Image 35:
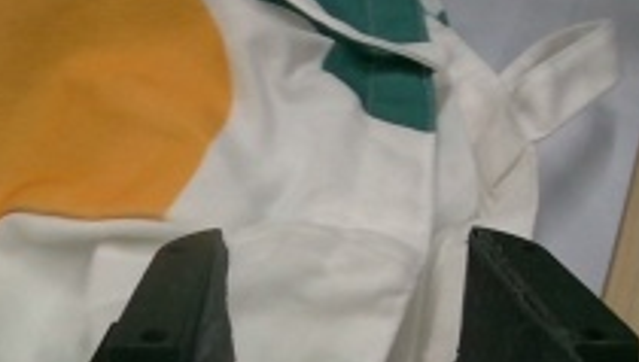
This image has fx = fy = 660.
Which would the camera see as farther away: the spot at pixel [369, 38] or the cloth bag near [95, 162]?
the spot at pixel [369, 38]
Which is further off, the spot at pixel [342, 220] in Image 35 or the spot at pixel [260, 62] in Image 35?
the spot at pixel [260, 62] in Image 35
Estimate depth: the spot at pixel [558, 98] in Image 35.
approximately 9.6 inches
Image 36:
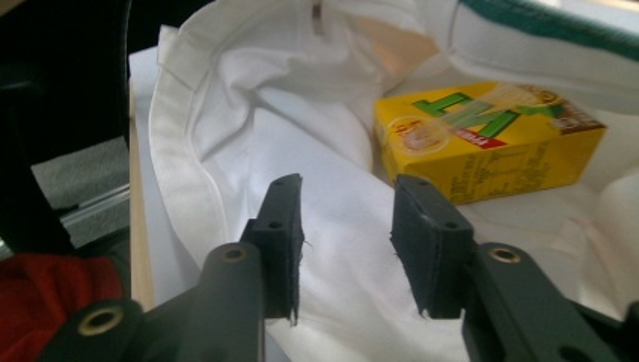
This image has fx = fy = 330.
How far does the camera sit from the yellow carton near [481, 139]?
approximately 6.7 inches
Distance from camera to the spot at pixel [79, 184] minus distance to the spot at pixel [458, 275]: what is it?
approximately 49.7 inches
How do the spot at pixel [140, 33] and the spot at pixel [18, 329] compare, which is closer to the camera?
the spot at pixel [18, 329]
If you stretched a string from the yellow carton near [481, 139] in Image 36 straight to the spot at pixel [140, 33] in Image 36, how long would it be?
approximately 46.5 inches
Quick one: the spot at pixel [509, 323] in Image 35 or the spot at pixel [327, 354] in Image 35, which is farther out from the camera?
the spot at pixel [327, 354] in Image 35
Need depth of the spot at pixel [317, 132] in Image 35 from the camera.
approximately 9.0 inches
